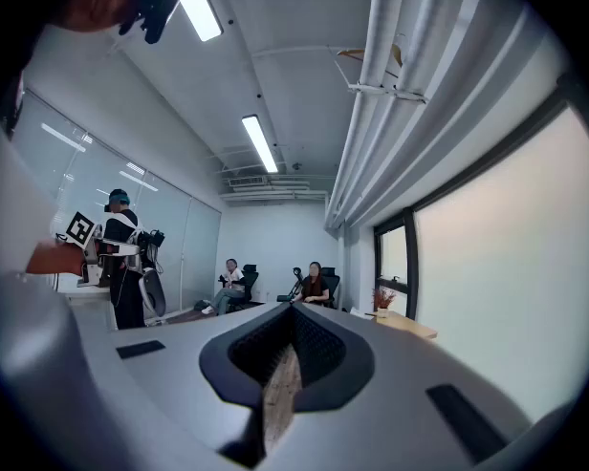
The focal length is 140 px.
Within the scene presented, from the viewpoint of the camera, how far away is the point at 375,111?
2.226 feet

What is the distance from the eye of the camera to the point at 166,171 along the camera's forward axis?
1.953m

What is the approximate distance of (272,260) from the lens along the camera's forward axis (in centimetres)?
352.8

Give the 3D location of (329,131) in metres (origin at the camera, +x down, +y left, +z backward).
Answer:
(-1.763, -0.592, -2.098)

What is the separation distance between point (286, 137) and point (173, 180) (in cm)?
223.5

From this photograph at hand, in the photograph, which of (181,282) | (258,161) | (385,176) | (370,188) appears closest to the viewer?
(385,176)

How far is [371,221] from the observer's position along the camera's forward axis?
1.965 meters

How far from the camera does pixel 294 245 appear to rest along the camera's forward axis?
352.4 centimetres

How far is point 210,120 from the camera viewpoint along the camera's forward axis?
1916 mm

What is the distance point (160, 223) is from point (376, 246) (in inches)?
144.51

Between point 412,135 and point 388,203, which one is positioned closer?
point 412,135

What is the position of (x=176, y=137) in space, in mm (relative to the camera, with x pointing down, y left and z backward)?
(-1884, 2263, -1974)

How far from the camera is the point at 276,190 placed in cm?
328.6

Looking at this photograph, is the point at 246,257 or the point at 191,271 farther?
the point at 246,257

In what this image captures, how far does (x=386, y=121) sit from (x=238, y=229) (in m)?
3.767

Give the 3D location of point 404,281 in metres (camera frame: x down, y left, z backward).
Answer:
(0.549, -1.310, -1.437)

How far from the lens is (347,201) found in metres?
1.808

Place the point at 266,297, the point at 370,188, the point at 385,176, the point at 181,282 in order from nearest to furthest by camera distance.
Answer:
the point at 385,176
the point at 370,188
the point at 181,282
the point at 266,297

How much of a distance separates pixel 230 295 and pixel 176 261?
4.090ft

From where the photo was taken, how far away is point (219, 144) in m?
2.499

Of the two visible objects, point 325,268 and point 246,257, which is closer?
point 325,268

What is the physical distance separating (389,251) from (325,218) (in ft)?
4.305

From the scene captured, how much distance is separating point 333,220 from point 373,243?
1.031m
